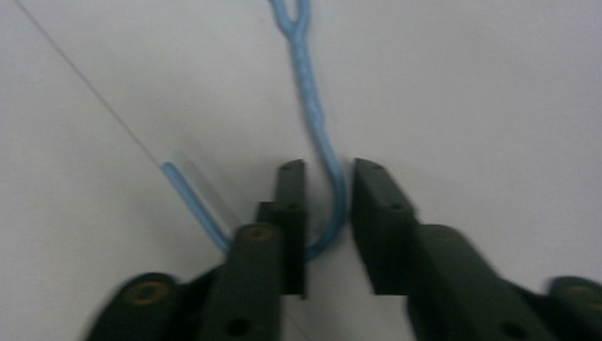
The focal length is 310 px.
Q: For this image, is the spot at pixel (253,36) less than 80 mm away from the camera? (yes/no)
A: No
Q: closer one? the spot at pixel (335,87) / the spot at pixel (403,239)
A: spot at pixel (403,239)
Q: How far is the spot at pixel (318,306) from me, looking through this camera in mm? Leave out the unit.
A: 110
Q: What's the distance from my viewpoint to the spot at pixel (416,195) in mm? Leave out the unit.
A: 110
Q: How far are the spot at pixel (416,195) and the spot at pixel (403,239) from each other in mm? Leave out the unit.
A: 43
